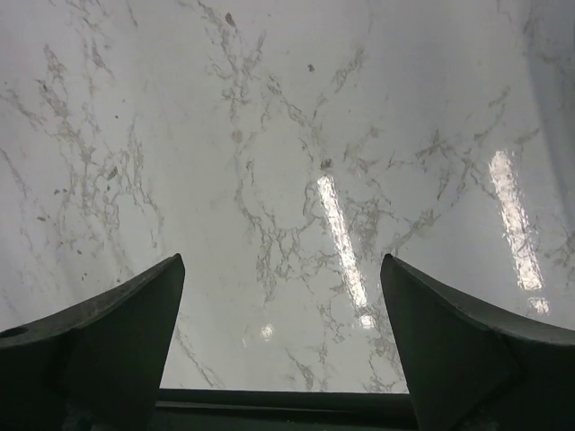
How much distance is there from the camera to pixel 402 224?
0.297 m

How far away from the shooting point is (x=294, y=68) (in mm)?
307

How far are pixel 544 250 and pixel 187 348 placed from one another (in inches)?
15.68

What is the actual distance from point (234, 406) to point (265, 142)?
12.93 inches

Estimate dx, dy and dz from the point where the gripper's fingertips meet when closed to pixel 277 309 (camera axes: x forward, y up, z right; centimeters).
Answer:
(22.4, -7.8, -0.7)

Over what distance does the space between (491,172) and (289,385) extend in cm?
29.7

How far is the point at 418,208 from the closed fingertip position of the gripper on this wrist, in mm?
180

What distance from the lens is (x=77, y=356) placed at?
0.244ft

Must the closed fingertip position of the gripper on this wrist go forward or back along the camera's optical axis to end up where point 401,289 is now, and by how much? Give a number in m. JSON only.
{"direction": "back", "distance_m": 0.023}

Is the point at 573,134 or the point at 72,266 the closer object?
the point at 573,134

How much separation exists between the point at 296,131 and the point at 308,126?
0.012 meters

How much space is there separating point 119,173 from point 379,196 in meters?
0.316

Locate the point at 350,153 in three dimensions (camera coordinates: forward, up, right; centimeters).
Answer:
(30.2, 5.4, 5.6)

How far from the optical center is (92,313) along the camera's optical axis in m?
0.087

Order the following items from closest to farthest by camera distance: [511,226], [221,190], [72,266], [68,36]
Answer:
[511,226] < [221,190] < [68,36] < [72,266]

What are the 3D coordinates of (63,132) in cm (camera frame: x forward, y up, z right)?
(46.3, 11.2, -29.6)

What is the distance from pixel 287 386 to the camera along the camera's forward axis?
0.390m

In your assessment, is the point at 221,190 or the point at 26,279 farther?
the point at 26,279

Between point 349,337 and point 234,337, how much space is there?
14.2 centimetres

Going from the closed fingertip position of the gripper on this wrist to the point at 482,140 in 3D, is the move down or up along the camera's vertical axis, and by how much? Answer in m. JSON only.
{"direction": "up", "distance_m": 0.077}

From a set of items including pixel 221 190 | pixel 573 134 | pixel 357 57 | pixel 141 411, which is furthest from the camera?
pixel 221 190

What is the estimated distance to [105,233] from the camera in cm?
46.9

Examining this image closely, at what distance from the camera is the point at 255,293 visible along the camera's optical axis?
1.248ft

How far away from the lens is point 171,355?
46.6cm

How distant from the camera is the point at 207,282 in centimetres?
40.8

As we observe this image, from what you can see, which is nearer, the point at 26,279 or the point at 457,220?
the point at 457,220

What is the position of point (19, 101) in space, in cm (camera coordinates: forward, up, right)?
(49.0, 16.2, -37.6)
